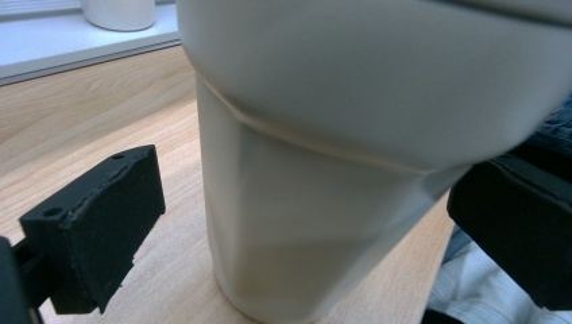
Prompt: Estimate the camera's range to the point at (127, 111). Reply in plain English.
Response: Looks like 21.9 cm.

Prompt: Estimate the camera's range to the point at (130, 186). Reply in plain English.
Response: Looks like 6.8 cm.

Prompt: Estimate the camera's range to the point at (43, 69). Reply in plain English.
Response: Looks like 22.7 cm.

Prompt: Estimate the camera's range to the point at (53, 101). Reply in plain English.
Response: Looks like 21.1 cm.

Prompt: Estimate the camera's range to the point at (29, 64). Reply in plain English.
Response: Looks like 21.7 cm.

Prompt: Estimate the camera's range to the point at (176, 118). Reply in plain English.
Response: Looks like 22.6 cm.

